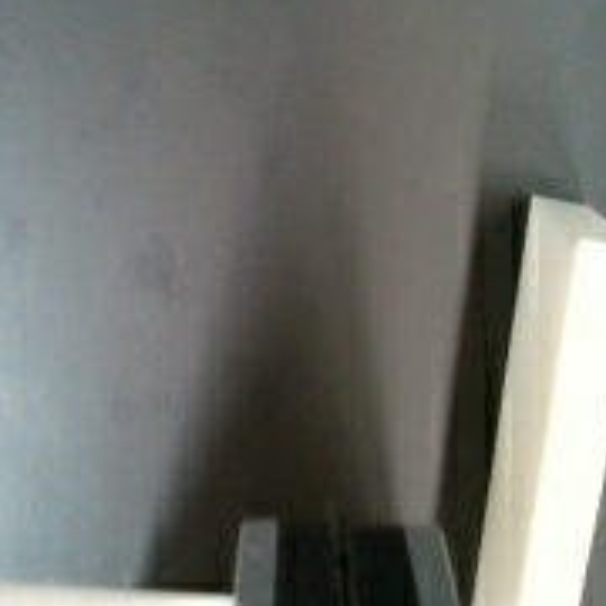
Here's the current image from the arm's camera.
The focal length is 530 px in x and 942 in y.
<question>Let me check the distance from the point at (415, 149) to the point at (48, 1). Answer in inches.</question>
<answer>4.6 inches</answer>
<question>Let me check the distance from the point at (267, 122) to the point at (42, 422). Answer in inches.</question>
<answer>3.8 inches</answer>
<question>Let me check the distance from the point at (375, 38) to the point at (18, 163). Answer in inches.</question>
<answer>4.5 inches</answer>
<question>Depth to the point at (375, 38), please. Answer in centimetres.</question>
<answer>16.6 centimetres</answer>
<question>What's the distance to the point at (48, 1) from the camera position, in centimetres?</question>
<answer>15.8 centimetres</answer>
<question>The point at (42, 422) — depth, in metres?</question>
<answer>0.184 metres</answer>
